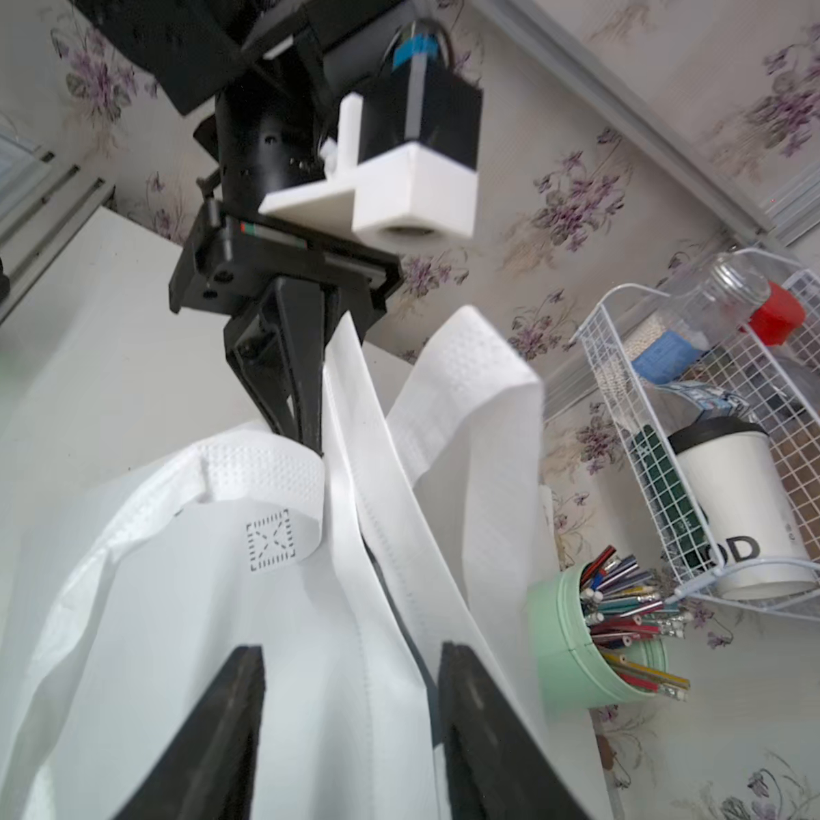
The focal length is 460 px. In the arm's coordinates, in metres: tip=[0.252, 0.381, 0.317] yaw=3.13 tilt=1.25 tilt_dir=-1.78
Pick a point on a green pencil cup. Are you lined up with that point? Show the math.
Green pencil cup: at (580, 681)
Where the gripper would land if lowered vertically: (108, 791)
Offset right in the image ≈ 0.322 m
Offset up in the image ≈ 0.072 m
Image right, in the arm's axes = (cos(yaw), sin(yaw)) = (cos(3.13), sin(3.13)) = (-1.000, 0.012)
Image up, in the arm's axes = (-sin(yaw), cos(yaw)) = (-0.012, -1.000)
Move = offset right × image right + offset up × image up = 0.322 × (-1.000, 0.012) + 0.072 × (-0.012, -1.000) = (-0.323, -0.068) m
New position = tip + move = (0.252, 0.381) + (-0.323, -0.068) = (-0.071, 0.313) m
Length of the move = √((-0.323)² + (-0.068)²) = 0.330 m
Lined up (within 0.02 m)? 0.330 ≥ 0.02, so no
